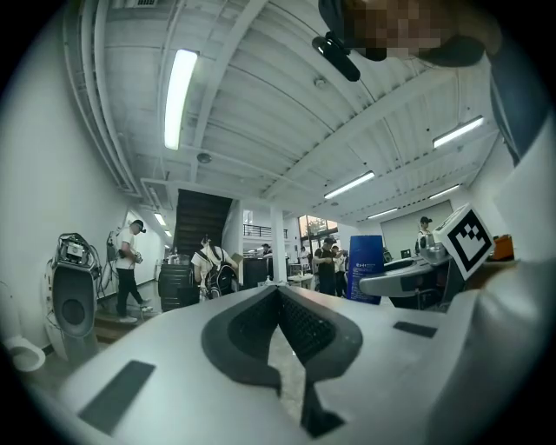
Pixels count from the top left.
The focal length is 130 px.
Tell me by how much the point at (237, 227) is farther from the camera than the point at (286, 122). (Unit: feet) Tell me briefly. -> Around 4.6 feet deeper.
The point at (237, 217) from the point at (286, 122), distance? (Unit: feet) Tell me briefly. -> About 7.3 feet apart.
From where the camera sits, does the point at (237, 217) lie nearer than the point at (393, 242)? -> Yes.
